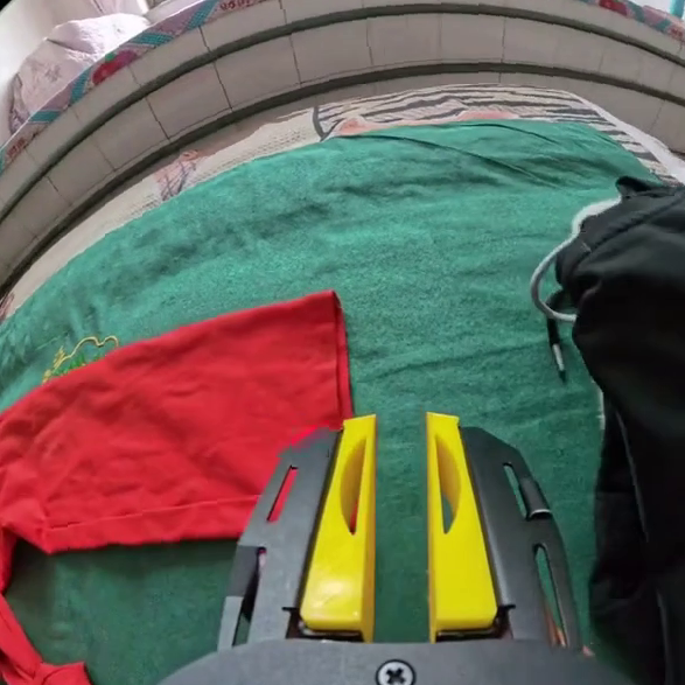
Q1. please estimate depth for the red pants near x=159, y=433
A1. 316 mm

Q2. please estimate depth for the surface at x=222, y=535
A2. 242 mm

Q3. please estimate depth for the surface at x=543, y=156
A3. 424 mm

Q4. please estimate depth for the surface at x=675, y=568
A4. 87 mm

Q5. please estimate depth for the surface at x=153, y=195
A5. 688 mm

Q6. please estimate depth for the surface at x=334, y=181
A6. 462 mm

